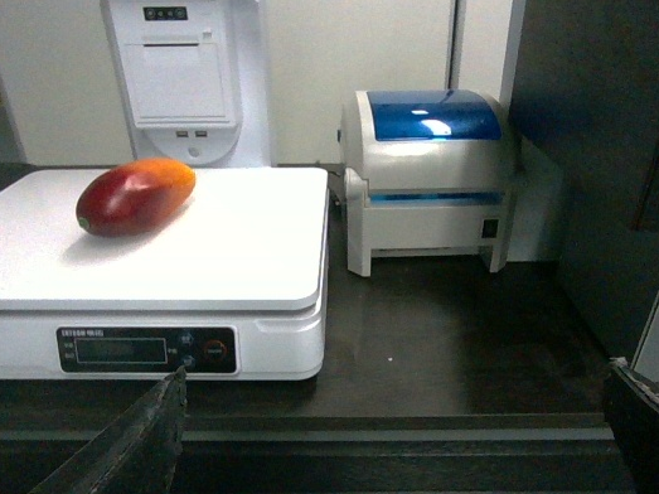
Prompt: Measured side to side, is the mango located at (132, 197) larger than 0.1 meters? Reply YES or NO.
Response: NO.

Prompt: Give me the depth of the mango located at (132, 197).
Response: 41.7 centimeters.

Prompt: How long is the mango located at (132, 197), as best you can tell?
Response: 10.9 centimeters.

